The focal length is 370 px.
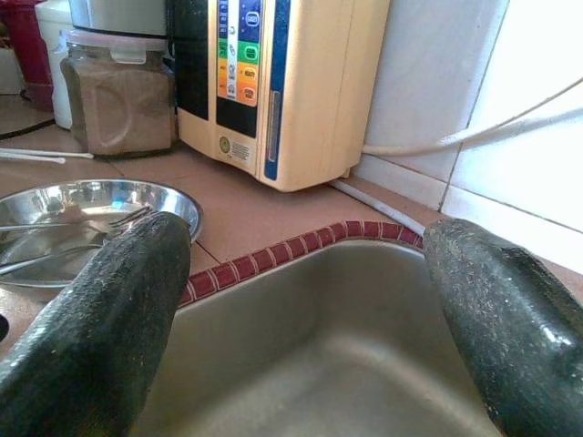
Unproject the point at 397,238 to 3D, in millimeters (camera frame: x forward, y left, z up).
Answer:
(371, -112, -26)

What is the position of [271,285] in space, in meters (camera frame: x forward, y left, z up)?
(0.317, 0.015, -0.064)

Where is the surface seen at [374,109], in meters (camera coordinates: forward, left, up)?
(0.457, -0.109, 0.129)

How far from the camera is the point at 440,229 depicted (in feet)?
0.298

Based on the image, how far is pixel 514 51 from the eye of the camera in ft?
1.108

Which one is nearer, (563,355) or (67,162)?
(563,355)

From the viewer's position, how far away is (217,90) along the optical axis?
1.334 feet

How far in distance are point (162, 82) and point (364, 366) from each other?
41.2 cm

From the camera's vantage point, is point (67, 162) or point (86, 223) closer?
point (86, 223)

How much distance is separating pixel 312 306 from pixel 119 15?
0.397m

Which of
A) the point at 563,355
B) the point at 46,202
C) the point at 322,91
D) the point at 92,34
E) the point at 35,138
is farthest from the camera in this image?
the point at 35,138

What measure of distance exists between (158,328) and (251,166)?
1.080 feet

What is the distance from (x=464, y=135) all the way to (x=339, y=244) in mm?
175

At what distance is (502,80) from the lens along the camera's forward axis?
34.9cm

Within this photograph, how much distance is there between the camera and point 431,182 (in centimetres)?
42.3

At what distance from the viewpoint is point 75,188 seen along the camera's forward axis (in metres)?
0.318

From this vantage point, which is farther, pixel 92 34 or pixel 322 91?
pixel 92 34

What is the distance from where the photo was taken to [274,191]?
0.426 m

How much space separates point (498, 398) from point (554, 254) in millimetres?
354

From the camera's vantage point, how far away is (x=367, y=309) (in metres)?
0.389

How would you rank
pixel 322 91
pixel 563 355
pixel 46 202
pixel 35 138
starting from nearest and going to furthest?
1. pixel 563 355
2. pixel 46 202
3. pixel 322 91
4. pixel 35 138

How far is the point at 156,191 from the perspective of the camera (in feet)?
1.070

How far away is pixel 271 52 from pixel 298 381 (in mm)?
324
